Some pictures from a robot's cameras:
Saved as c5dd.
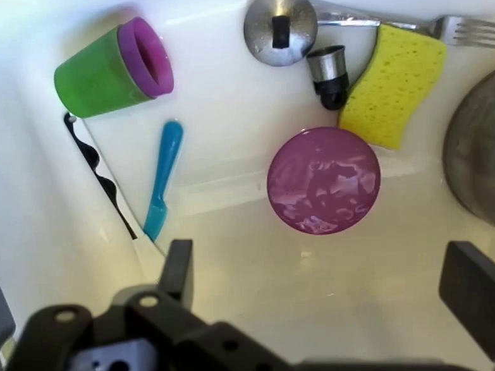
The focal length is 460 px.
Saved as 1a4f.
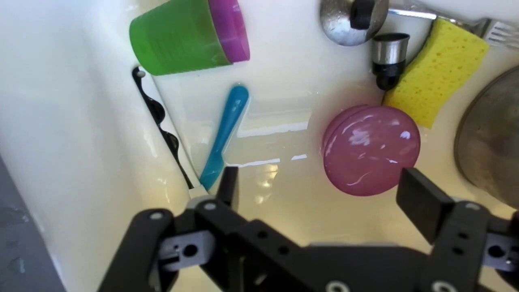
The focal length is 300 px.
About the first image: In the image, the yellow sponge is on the right.
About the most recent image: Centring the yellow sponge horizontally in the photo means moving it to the left.
